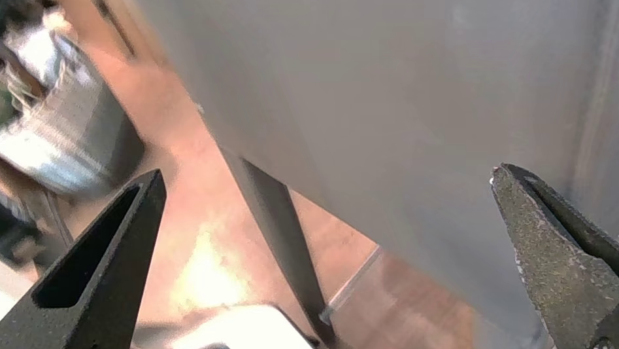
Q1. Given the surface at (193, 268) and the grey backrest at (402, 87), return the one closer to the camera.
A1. grey backrest at (402, 87)

